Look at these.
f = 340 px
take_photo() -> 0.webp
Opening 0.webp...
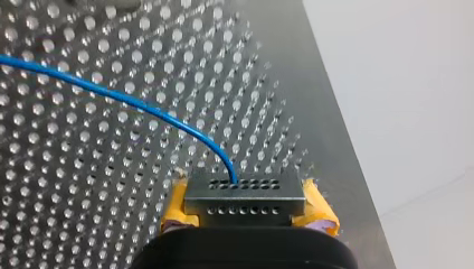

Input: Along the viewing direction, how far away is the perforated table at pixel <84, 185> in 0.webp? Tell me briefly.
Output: Roughly 13.2in.
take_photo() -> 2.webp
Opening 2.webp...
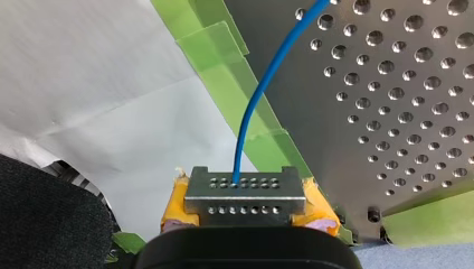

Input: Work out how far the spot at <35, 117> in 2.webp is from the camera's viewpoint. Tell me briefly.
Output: The camera is 14.0in from the spot at <35, 117> in 2.webp.
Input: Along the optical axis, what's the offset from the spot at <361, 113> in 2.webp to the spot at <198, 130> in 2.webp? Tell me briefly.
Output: My estimate is 2.1in.
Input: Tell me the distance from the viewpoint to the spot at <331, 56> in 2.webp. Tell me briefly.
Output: Looks like 7.9in.
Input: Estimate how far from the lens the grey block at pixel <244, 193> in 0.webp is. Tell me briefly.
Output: Depth: 4.5in.
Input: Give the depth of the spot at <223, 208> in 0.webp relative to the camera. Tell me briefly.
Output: It's 4.5in away.
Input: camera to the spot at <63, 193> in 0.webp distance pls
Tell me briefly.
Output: Estimated at 13.2in.
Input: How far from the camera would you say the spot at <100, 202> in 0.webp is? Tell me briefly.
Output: It's roughly 13.6in from the lens.
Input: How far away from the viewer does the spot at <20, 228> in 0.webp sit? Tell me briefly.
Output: Around 13.5in.
